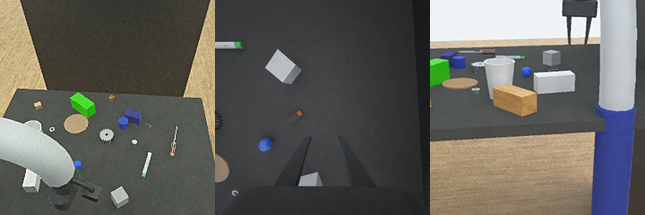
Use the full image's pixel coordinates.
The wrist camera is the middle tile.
Q1. Along the hand's up/down axis, how far is the nut from the gripper's pointing line?
A1. down: 222mm

Q2. tcp to the block at pixel (283, 68) along the approach axis, how far
A2. about 50mm

Q3. In camera terms, does the TCP go up or down to point at the ball?
A3. down

Q4. If you want to line up with the ball, is it a left or a right move?
A4. left

Q5. In this wrist-cam shot, is the USB stick right of the fingers?
A5. no

Q6. left or right of the jaws: the marker
A6. left

Q7. Gripper needs to go left or right to reach the nut?
A7. left

Q8. In the wrist camera image, what side-to-side and up-down translation aligns the tool tip with the block at pixel (283, 68)?
A8. left: 77mm; up: 113mm

